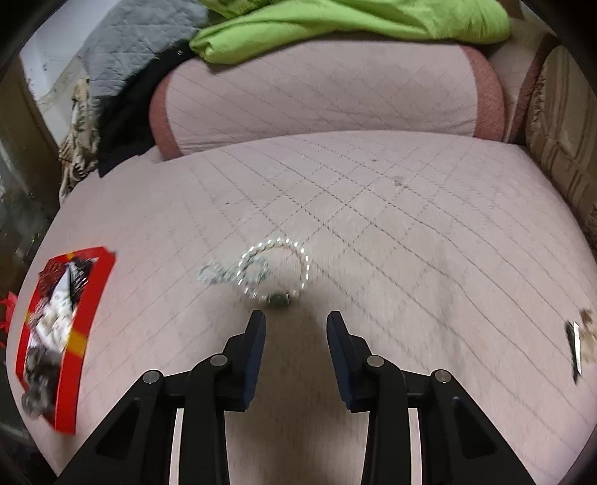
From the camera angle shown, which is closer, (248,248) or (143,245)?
(248,248)

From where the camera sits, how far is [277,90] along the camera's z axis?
0.32 m

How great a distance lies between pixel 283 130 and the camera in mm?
376

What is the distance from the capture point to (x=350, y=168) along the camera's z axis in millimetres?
263

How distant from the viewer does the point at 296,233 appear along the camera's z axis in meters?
0.22

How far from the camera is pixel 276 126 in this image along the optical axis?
1.221ft

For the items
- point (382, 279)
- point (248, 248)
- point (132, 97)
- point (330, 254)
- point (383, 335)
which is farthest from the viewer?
point (132, 97)

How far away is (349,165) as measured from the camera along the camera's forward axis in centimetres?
26.8

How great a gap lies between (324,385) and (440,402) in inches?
3.95

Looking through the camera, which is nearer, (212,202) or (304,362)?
(304,362)

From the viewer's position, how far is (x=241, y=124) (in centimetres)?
37.6

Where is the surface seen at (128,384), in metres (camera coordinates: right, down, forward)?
(-0.159, 0.122, 0.151)

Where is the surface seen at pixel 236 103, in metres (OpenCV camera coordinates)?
(-0.107, -0.284, 0.344)

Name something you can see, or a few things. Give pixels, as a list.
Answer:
- necklace (257, 270)
- red box (93, 299)

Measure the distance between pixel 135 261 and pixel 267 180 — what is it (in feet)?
0.66

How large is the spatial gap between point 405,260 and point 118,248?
36.8 cm

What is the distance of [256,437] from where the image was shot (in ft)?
0.40

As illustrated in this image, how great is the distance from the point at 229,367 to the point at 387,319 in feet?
0.41
